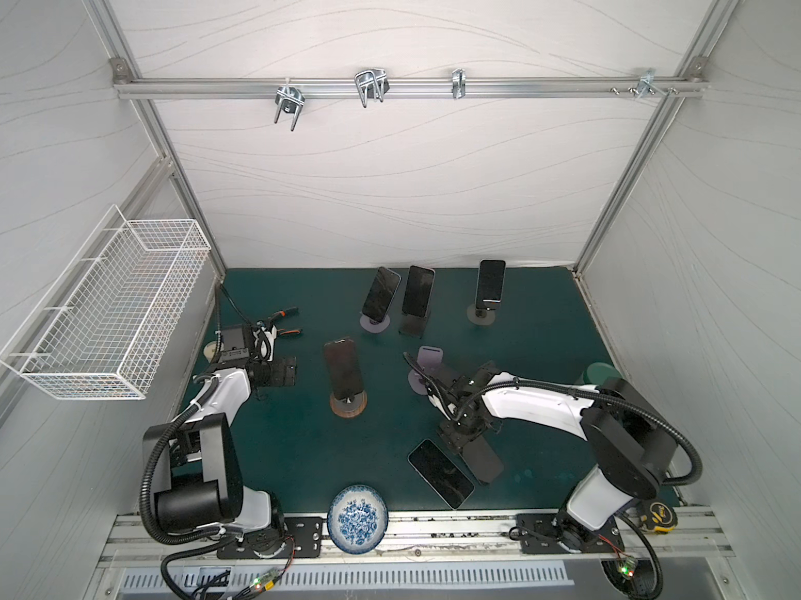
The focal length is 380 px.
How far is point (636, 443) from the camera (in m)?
0.464
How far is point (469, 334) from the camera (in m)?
1.113
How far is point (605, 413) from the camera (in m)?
0.510
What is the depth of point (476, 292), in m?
1.051
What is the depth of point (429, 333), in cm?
111.2
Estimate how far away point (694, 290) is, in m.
0.825
